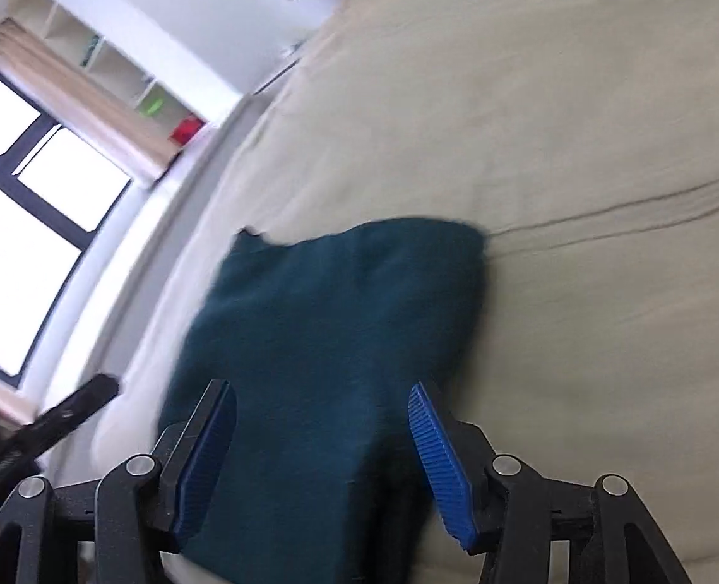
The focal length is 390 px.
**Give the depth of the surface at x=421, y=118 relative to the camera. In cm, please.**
38.2 centimetres.

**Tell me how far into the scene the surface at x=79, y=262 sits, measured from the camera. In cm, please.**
That's 195.7 centimetres.

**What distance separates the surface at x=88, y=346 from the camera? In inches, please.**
That's 44.7 inches.

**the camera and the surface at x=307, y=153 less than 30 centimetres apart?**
no

